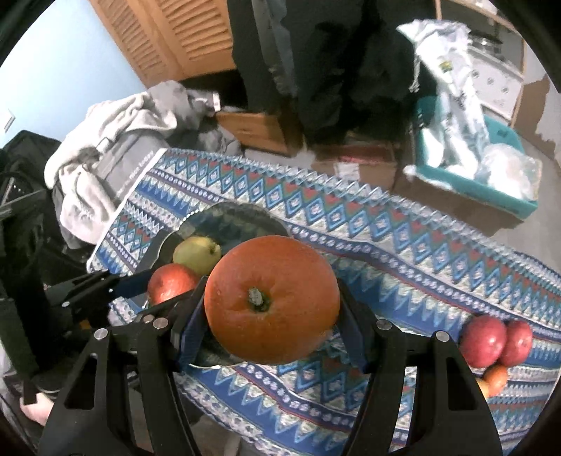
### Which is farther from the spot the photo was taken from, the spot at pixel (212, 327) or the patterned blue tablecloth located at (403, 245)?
the patterned blue tablecloth located at (403, 245)

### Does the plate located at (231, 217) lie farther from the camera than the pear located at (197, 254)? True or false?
true

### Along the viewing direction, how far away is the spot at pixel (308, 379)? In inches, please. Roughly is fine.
8 in

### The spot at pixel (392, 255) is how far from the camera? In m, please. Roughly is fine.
0.24 m

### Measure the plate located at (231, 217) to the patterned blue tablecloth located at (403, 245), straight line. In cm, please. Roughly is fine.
28 cm

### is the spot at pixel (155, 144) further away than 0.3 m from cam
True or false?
true

